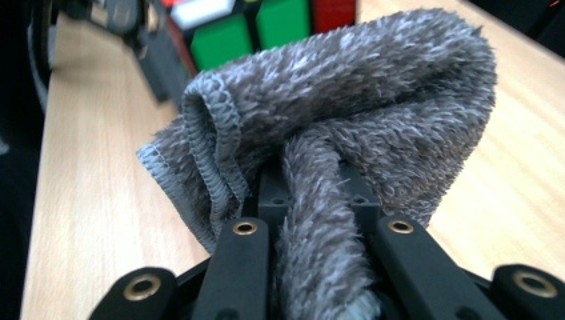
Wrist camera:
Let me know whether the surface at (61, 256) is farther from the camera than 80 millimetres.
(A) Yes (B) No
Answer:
A
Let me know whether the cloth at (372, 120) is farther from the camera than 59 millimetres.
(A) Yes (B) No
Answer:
A
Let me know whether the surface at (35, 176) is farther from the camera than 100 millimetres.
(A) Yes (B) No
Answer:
A
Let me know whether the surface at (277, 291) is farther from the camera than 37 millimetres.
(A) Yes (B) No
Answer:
A
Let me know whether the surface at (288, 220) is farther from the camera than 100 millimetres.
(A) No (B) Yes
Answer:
A
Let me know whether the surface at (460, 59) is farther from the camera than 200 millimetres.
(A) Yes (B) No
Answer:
B
